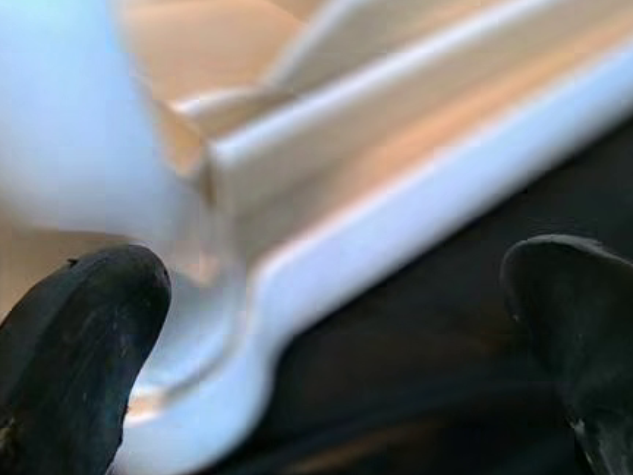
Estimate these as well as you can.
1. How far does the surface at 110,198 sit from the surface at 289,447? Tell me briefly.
Around 7.1 centimeters, point to point.
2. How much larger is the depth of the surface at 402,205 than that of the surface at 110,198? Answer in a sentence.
Depth difference is 5.4 centimeters.
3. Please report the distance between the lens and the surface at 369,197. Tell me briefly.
Maybe 14.5 centimeters.
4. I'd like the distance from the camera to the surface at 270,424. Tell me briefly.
Somewhere near 13.7 centimeters.
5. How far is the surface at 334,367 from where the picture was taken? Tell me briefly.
Roughly 14.5 centimeters.
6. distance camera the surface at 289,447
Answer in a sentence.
Its depth is about 13.3 centimeters.
